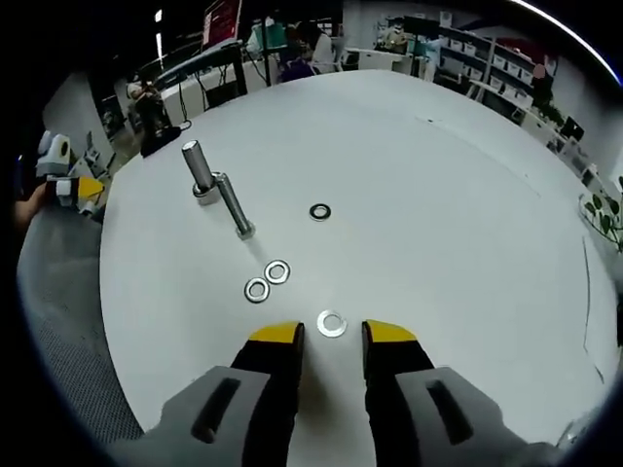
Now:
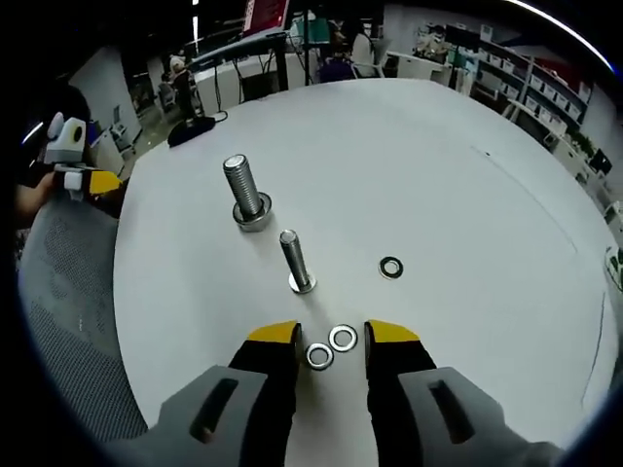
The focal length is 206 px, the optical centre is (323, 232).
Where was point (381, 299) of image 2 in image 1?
[315, 238]
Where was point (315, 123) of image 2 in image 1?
[266, 117]
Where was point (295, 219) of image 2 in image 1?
[244, 190]
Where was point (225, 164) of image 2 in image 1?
[183, 148]
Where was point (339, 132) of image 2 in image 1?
[286, 121]
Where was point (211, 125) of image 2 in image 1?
[178, 134]
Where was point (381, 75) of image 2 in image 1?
[339, 71]
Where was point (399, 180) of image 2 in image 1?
[336, 149]
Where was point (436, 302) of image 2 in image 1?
[372, 237]
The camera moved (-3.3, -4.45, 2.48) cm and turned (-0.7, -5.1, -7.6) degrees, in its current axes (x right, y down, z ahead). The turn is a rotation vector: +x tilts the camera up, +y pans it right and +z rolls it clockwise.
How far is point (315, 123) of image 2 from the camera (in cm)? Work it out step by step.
In image 1: (266, 117)
Lens distortion: too large to triangulate
Estimated depth ≈ 30.4 cm
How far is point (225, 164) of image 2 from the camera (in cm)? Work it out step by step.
In image 1: (183, 148)
Lens distortion: too large to triangulate
Estimated depth ≈ 12.7 cm
